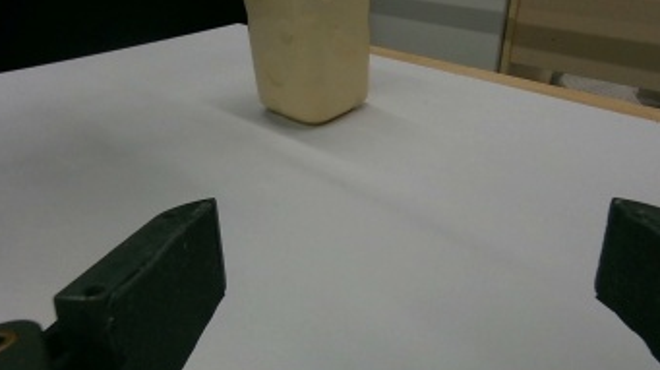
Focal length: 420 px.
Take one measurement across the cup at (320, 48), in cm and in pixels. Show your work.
Actual size ≈ 9.8 cm
Edge pixels: (250, 48), (368, 48)
Size in the image = 368 - 250 = 118 px
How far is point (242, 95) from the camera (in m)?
0.421
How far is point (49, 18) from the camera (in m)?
0.842
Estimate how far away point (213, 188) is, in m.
0.280
